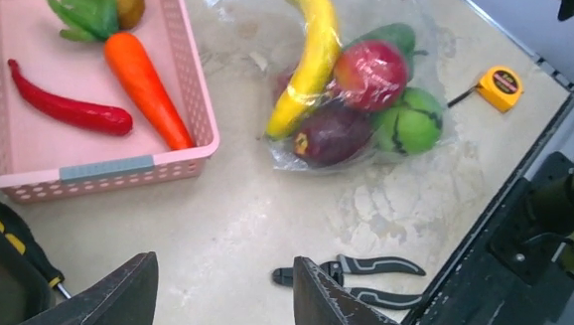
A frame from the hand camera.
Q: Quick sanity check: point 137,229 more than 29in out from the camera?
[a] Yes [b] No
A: b
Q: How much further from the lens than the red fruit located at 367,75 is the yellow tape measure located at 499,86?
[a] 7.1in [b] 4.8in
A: a
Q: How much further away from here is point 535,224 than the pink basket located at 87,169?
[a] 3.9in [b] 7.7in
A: b
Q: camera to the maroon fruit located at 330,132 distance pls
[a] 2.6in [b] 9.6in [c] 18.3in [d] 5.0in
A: c
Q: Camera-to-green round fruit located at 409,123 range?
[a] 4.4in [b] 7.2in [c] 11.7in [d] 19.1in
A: d
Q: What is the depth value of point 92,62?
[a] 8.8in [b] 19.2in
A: b
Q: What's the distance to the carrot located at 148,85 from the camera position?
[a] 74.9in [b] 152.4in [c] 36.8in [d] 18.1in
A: d
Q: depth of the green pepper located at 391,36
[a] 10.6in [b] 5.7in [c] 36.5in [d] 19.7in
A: d
